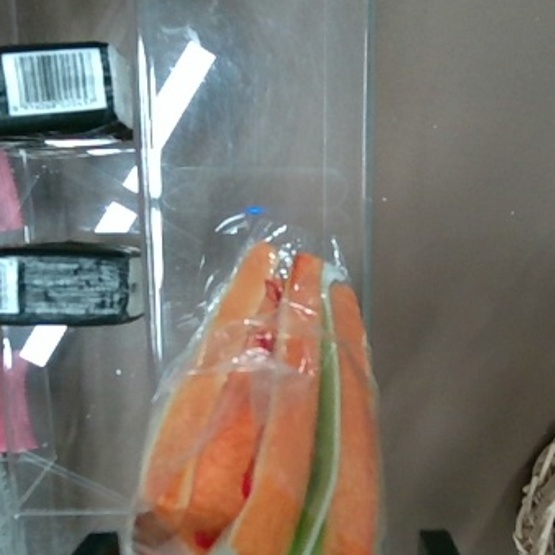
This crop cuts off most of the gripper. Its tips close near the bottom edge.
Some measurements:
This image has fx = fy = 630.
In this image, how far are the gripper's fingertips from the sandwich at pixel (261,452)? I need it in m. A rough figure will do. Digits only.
0.03
